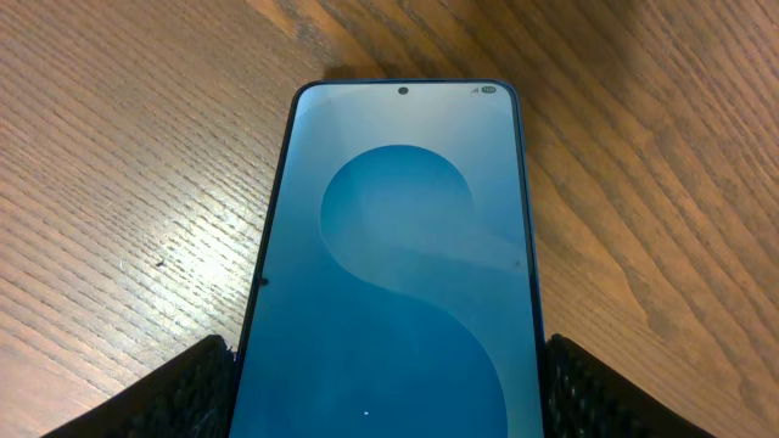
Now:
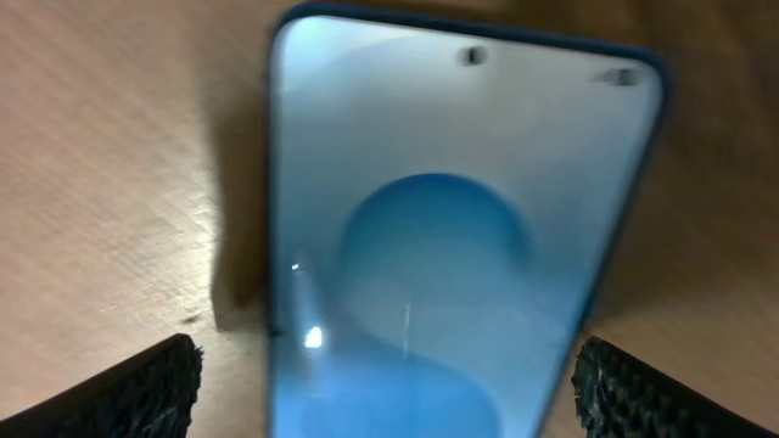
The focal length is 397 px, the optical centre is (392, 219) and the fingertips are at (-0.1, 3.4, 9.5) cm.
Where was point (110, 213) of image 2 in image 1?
[107, 197]
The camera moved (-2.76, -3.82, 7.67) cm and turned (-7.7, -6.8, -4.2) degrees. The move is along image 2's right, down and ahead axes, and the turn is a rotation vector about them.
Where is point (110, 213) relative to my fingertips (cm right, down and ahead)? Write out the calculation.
Same point in image 1: (107, 197)
Lens distortion: small
Without the rotation = (107, 197) rotated by (7.7, 6.8, 4.2) degrees = (173, 128)
Shift in y = 128 - 213 = -85 px
Pixels from centre = 128 - 219 = -91 px
Depth = (focal length * move down - pixels from centre * move ahead) / shift = (397 * (-3.82) - (-91) * 7.67) / (-85) = (-1516.54 - (-697.97)) / (-85) = -818.57 / (-85) = 9.6 cm
Right of the camera = (x - centre x) * depth / focal length = (110 - 392) * 9.6 / 397 = -6.8 cm
Down from the camera = (y - centre y) * depth / focal length = (213 - 219) * 9.6 / 397 = -0.1 cm
From the fingertips = (right, down, depth) - fingertips = (-6.8, -0.1, 9.6) - (-0.1, 3.4, 9.5) = (-6.7, -3.5, 0.1) cm
Would closing now pinch that exact spot? no
